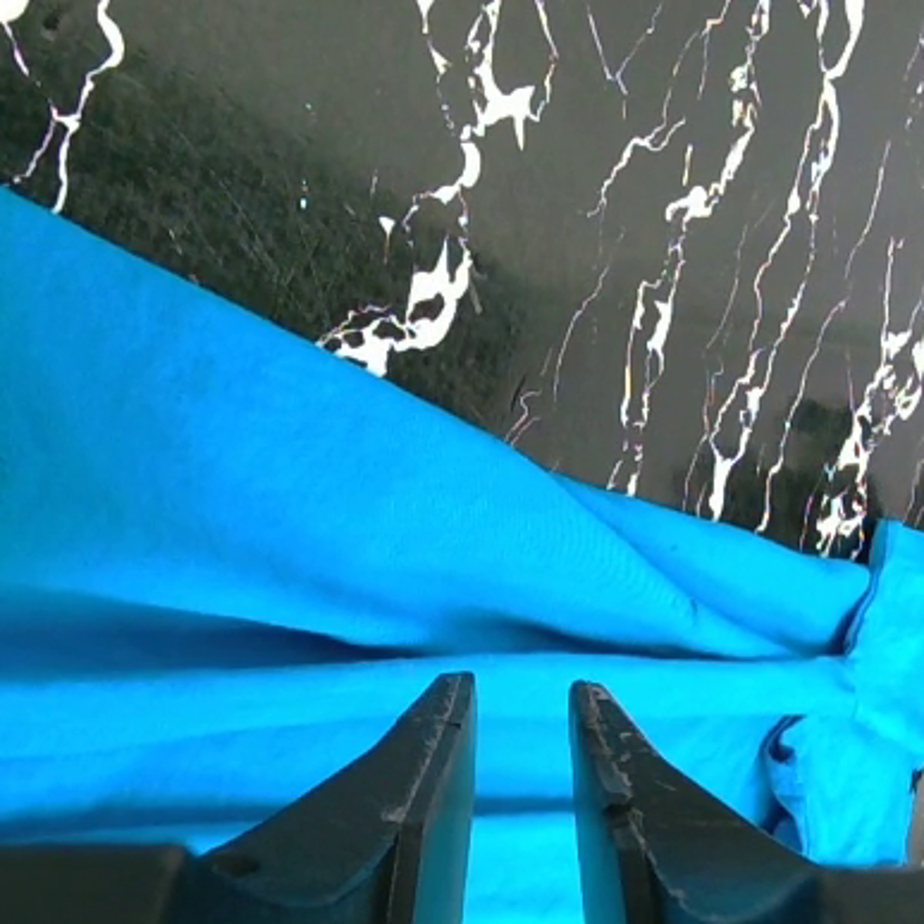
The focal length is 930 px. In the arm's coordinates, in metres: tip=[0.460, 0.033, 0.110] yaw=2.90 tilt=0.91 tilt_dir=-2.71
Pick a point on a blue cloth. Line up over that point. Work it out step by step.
Blue cloth: at (118, 562)
Where the gripper would land: (285, 583)
Error right in the picture ≈ -0.038 m
Error up in the picture ≈ 0.016 m
Picture right, in the arm's axes = (cos(yaw), sin(yaw)) = (cos(2.90), sin(2.90)) = (-0.971, 0.239)
Picture up, in the arm's axes = (-sin(yaw), cos(yaw)) = (-0.239, -0.971)
Move = error right · picture right + error up · picture up = -0.038 · (-0.971, 0.239) + 0.016 · (-0.239, -0.971) = (0.033, -0.025) m
New position = tip + move = (0.460, 0.033) + (0.033, -0.025) = (0.493, 0.008) m
Length of the move = √(0.033² + (-0.025)²) = 0.041 m
Lined up before moving (within 0.02 m)? 0.041 ≥ 0.02, so no
